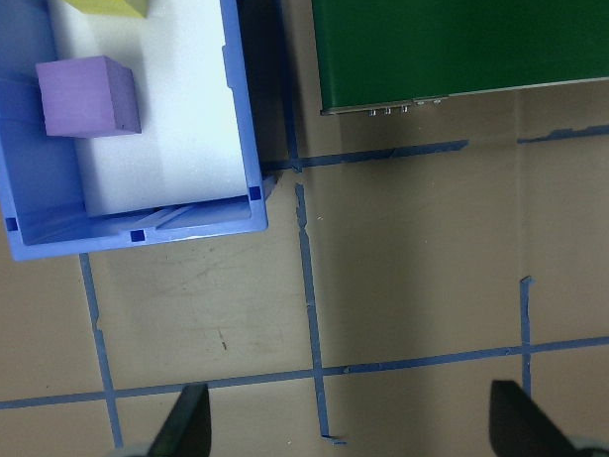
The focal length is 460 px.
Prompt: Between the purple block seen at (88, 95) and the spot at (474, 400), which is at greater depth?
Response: The more distant is the spot at (474, 400).

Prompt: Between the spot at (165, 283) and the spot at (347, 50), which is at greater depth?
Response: The more distant is the spot at (165, 283).

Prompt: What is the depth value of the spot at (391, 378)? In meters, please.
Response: The spot at (391, 378) sits about 0.520 m away.

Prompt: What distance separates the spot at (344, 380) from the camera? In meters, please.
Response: It's about 0.521 m away.

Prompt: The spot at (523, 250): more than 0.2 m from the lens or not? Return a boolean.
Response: true

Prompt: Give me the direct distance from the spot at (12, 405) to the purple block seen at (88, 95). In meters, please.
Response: Somewhere around 0.380 m.

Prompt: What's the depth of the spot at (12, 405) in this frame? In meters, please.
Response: 0.533 m.

